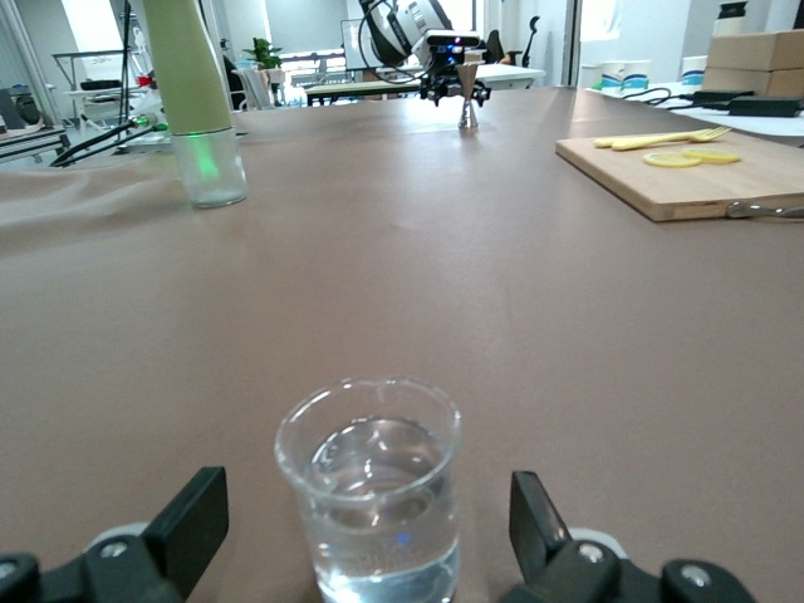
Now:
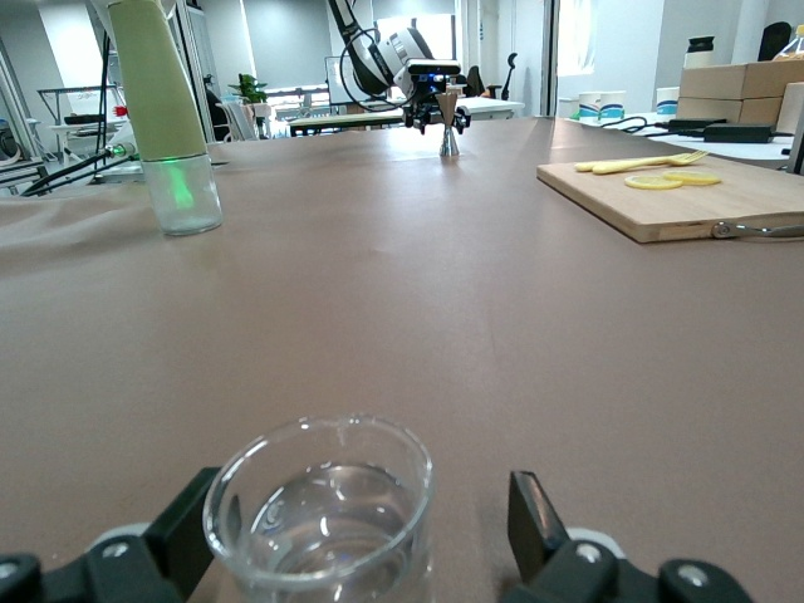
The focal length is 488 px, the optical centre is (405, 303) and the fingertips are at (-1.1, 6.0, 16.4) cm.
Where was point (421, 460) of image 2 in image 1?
[450, 415]
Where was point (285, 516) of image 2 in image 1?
[336, 459]
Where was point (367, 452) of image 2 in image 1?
[404, 408]
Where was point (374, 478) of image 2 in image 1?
[410, 431]
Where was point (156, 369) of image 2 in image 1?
[194, 338]
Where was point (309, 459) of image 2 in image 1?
[355, 412]
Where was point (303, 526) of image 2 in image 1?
[347, 470]
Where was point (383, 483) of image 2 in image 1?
[418, 435]
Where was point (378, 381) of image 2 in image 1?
[403, 349]
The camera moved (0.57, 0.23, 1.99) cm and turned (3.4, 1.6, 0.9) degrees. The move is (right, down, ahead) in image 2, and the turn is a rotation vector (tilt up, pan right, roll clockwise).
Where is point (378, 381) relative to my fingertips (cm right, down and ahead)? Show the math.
Match in image 1: (403, 349)
Lens distortion: small
Without the rotation = (403, 349) rotated by (-3.4, -1.6, -0.9) degrees = (390, 379)
Shift in x = 390 - 378 = 12 px
Pixels from centre = 390 - 405 = -15 px
Depth = (focal length * move right - pixels from centre * move ahead) / shift = (488 * 0.57 - (-15) * 1.99) / 12 = (278.16 - (-29.85)) / 12 = 308.01 / 12 = 25.7 cm
Right of the camera = (x - centre x) * depth / focal length = (378 - 405) * 25.7 / 488 = -1.4 cm
Down from the camera = (y - centre y) * depth / focal length = (381 - 303) * 25.7 / 488 = 4.1 cm
From the fingertips = (right, down, depth) - fingertips = (-1.4, 4.1, 25.7) - (-1.1, 6.0, 16.4) = (-0.3, -1.9, 9.3) cm
Would closing now pinch that exact spot? no
